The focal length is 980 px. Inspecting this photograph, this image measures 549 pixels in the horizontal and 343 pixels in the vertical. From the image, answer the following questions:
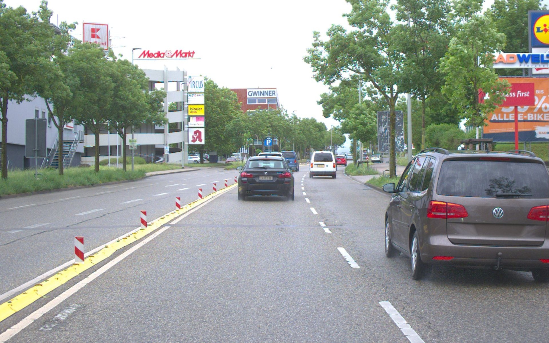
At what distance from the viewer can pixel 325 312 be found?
9.46m

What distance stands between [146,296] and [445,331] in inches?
136

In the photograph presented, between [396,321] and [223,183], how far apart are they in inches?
1101

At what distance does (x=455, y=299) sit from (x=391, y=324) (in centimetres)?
181

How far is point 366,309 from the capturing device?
9573mm

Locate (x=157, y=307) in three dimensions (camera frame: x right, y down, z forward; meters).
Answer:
(-1.14, 1.37, 9.70)

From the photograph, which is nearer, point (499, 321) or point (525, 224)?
point (499, 321)

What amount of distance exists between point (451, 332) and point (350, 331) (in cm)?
86

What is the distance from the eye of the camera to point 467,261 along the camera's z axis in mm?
10727

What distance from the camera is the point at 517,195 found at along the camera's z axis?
10.8 m

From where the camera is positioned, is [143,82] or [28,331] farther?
[143,82]

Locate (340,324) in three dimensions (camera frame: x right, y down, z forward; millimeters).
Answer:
(609, 1392, 8778)

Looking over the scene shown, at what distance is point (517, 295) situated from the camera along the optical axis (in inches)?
419

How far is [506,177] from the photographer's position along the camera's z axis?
11.6 meters

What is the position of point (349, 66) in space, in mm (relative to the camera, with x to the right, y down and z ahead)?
(3543, -4667, 45387)

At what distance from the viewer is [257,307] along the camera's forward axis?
9.71m

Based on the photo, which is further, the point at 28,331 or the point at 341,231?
the point at 341,231

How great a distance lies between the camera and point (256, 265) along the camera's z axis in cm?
1315

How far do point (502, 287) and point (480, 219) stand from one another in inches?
38.1

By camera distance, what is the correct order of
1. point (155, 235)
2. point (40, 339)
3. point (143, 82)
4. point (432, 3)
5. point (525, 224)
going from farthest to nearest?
point (143, 82) → point (432, 3) → point (155, 235) → point (525, 224) → point (40, 339)

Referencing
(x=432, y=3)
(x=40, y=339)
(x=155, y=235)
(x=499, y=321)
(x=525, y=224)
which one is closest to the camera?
(x=40, y=339)

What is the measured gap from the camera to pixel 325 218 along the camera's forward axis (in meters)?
22.5

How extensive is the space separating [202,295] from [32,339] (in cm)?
279
